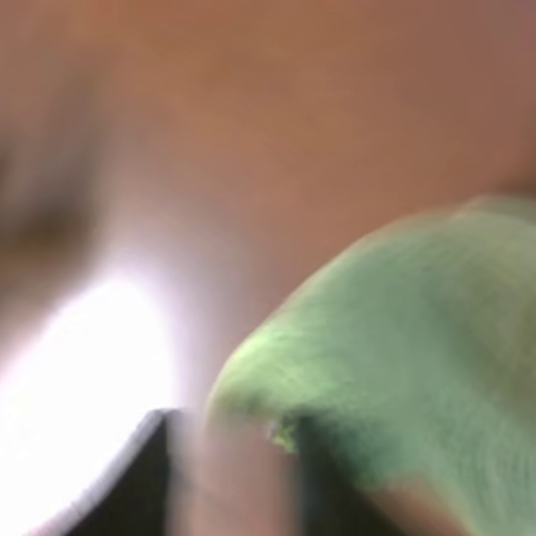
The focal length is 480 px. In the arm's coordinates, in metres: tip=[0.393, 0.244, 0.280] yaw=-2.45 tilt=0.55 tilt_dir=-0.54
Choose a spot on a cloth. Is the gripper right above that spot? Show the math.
Cloth: at (487, 347)
Going straight down, the gripper lands at: (298, 347)
Error right in the image ≈ 0.121 m
Error up in the image ≈ 0.004 m
Image right, in the arm's axes = (cos(yaw), sin(yaw)) = (cos(-2.45), sin(-2.45)) = (-0.770, -0.638)
Image up, in the arm's axes = (-sin(yaw), cos(yaw)) = (0.638, -0.770)
Move = error right × image right + error up × image up = 0.121 × (-0.770, -0.638) + 0.004 × (0.638, -0.770) = (-0.091, -0.080) m
Goal = tip + move = (0.393, 0.244) + (-0.091, -0.080) = (0.302, 0.164) m
Distance to move = √((-0.091)² + (-0.080)²) = 0.121 m
Lined up (within 0.02 m)? 0.121 ≥ 0.02, so no
